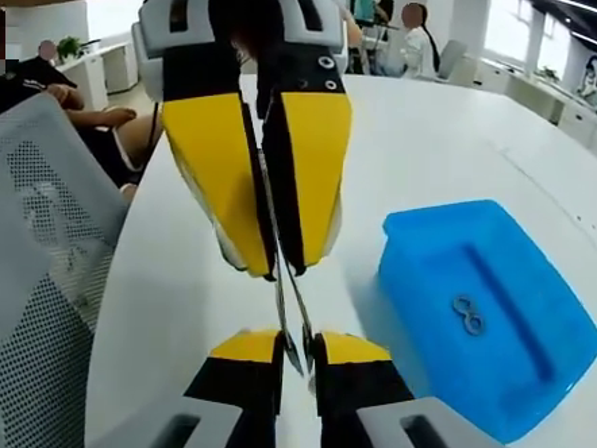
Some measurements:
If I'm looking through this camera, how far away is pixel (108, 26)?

About 2.9 m.

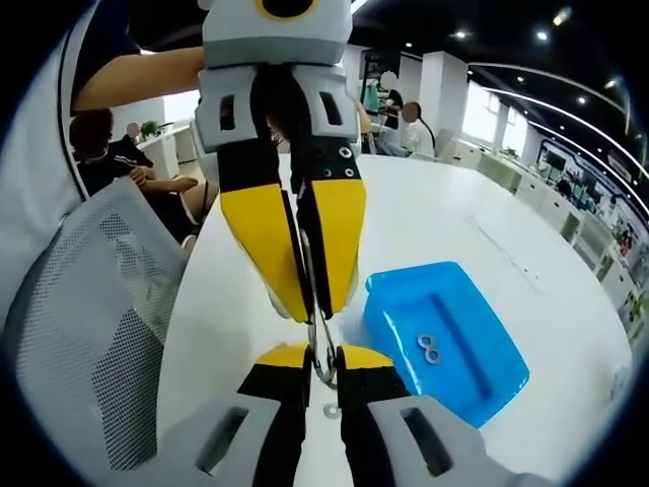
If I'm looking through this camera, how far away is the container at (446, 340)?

About 0.2 m.

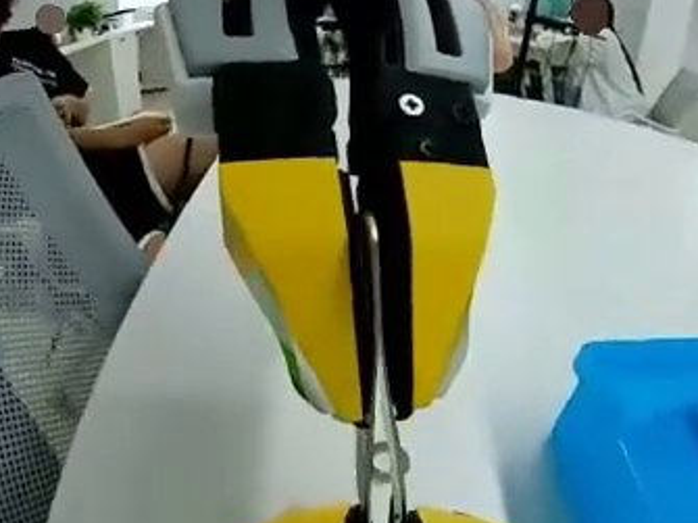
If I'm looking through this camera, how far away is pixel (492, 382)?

About 0.2 m.

